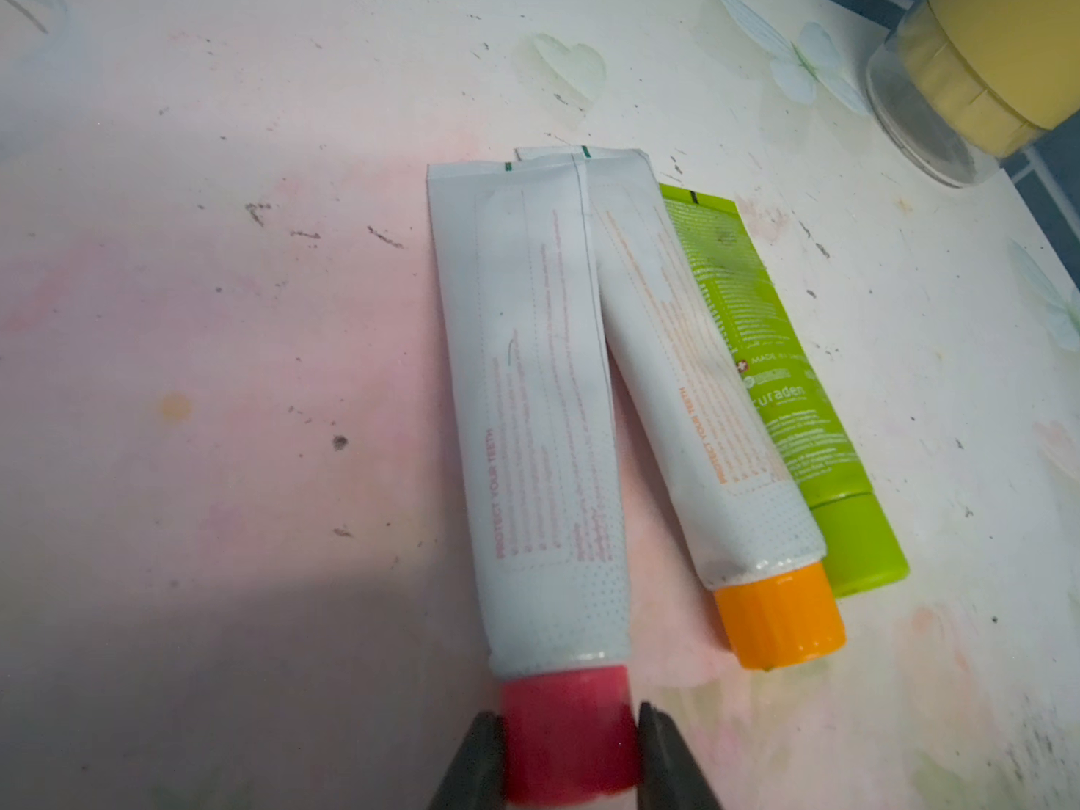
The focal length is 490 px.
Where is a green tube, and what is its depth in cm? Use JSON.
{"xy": [782, 395], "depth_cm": 15.1}
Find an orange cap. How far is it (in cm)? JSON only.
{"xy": [781, 618], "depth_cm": 11.6}
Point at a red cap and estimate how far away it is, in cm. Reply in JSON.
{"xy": [562, 737], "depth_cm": 8.4}
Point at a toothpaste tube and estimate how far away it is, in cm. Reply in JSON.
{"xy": [535, 425], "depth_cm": 11.2}
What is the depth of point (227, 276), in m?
0.115
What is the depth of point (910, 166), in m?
0.313
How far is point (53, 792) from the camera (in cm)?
7.9
